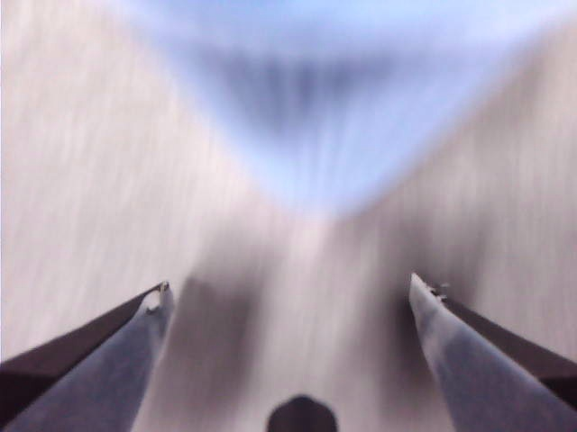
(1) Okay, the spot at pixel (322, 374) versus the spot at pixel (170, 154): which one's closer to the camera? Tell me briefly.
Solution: Should be the spot at pixel (322, 374).
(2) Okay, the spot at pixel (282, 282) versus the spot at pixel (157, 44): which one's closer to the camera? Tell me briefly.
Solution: Should be the spot at pixel (282, 282).
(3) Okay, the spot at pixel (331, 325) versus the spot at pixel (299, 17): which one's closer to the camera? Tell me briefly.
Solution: Should be the spot at pixel (331, 325).
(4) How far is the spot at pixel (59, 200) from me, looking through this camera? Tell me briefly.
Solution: Estimated at 15.0 cm.
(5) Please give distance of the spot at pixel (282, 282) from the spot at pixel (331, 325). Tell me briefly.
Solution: Roughly 2.1 cm.
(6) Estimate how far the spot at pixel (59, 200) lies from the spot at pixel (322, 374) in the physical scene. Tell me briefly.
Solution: I get 11.2 cm.
